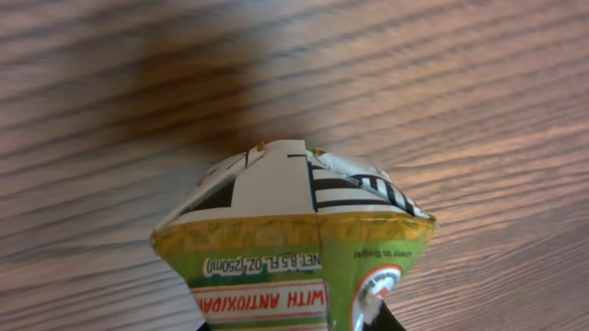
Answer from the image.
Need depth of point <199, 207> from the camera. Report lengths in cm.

6.7 cm

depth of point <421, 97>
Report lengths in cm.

12.3 cm

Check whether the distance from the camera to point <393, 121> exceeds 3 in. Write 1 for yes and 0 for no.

1

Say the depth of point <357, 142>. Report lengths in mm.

123 mm

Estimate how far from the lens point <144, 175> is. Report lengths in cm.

10.7 cm

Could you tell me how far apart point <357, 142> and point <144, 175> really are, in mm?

83 mm

